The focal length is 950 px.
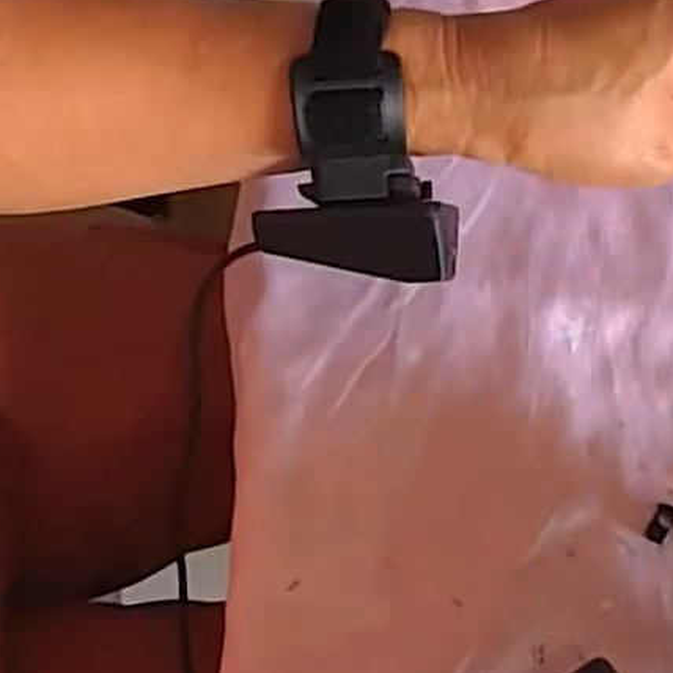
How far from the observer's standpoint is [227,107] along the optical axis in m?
0.315

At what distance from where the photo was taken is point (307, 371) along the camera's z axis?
1.209 ft

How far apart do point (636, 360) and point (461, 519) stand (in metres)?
0.094

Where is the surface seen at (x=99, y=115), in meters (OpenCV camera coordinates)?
(-0.077, -0.071, 0.319)

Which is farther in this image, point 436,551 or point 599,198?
point 599,198

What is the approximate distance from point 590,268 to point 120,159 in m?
0.183

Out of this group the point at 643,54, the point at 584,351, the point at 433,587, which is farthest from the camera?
the point at 584,351

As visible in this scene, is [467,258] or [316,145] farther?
[467,258]

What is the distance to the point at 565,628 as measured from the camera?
321 millimetres

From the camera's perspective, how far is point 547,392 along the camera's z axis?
14.18 inches

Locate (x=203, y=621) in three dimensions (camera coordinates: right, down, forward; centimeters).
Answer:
(-6.5, 14.0, 45.7)

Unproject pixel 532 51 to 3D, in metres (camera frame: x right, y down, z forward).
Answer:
(0.061, -0.088, 0.302)

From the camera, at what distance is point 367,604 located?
331mm

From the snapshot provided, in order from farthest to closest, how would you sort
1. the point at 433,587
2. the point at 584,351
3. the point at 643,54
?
1. the point at 584,351
2. the point at 433,587
3. the point at 643,54

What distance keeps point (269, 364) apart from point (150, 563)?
0.165 m

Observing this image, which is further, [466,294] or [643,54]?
[466,294]

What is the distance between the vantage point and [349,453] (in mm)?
352

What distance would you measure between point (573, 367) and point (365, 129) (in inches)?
4.87

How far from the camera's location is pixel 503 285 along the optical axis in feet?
1.236

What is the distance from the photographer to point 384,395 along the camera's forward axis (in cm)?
36.3

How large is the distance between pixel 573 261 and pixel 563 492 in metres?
0.096

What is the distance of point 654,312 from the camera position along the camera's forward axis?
367 mm

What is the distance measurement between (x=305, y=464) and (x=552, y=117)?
148 millimetres
